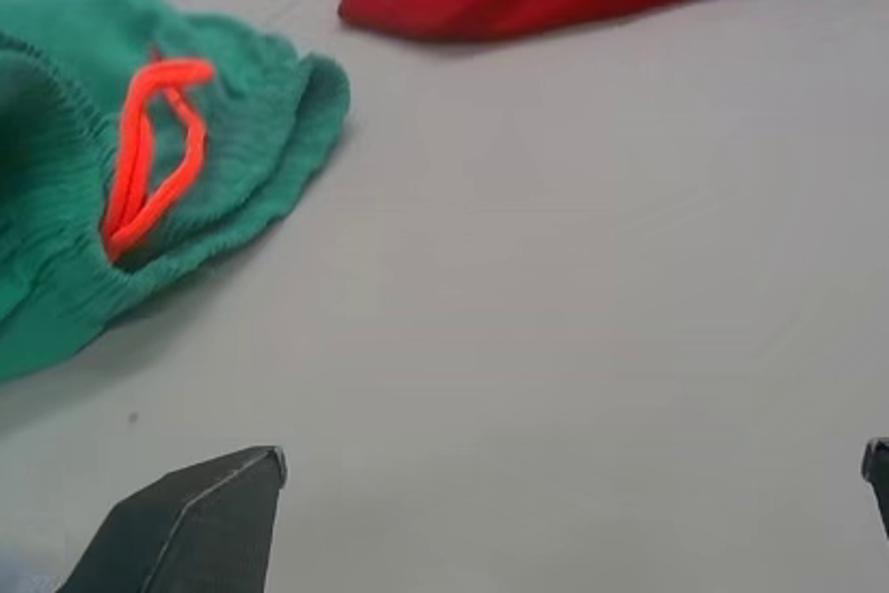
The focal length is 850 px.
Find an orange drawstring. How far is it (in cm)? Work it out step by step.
Position in the image: (130, 217)
Edge pixels: (118, 153), (199, 167)
Span in the image = sqrt((199 - 118)**2 + (167 - 153)**2) = 82 px
True span ~ 2.2 cm
Depth = focal length * true span / span in the image = 850 * 2.2 / 82 = 22.8 cm
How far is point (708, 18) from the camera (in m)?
0.297
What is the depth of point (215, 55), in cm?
30.2
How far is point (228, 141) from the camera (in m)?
0.278
